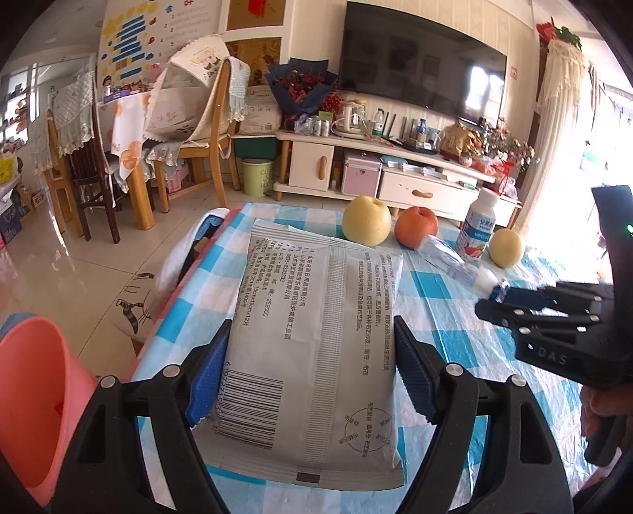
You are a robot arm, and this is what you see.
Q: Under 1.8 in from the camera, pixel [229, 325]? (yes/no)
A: no
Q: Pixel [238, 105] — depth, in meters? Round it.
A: 1.14 m
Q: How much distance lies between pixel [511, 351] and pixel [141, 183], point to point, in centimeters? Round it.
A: 154 cm
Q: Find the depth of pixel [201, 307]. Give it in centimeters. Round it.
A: 25 cm
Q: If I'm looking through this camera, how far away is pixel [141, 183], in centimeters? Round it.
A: 104 cm
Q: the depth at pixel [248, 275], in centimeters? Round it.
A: 12 cm
